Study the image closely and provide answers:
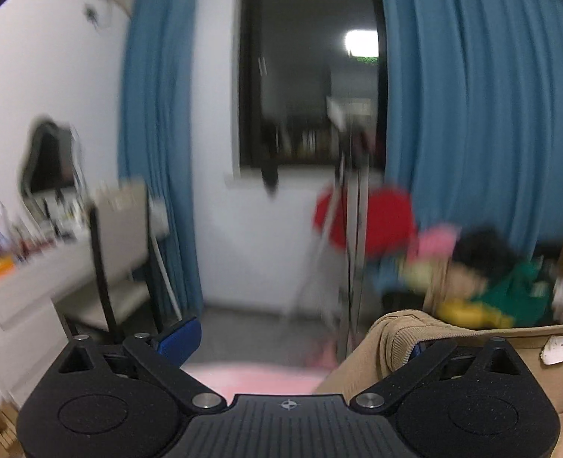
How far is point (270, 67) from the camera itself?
1.347 metres

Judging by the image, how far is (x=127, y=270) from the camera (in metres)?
1.031

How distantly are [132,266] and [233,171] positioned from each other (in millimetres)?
686

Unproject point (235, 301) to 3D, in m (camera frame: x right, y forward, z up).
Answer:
(-0.266, 1.573, -0.415)

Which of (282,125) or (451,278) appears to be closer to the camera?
(451,278)

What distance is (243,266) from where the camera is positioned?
1.505 metres

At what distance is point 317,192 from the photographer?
52.54 inches

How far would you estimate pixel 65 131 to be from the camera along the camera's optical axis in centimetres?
104.1

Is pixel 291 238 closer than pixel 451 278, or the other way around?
pixel 451 278

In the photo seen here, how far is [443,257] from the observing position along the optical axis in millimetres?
1015

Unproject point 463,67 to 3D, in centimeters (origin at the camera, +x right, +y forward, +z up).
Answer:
(80.3, 91.7, 75.1)

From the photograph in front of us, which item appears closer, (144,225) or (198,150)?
(144,225)

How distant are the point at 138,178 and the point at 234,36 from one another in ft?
3.058

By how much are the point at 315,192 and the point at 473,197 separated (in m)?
0.782

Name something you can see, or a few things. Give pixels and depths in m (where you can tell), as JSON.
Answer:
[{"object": "white tabletop", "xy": [25, 283]}, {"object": "pale chair", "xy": [115, 235], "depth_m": 0.931}, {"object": "tan garment", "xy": [417, 329]}, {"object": "dark window", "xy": [306, 85]}, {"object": "thin metal stand", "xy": [347, 253]}, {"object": "mirror", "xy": [48, 160]}]

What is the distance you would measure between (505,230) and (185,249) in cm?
173.9

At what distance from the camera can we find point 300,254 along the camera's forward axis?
141.2 cm

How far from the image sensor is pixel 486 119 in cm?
99.8
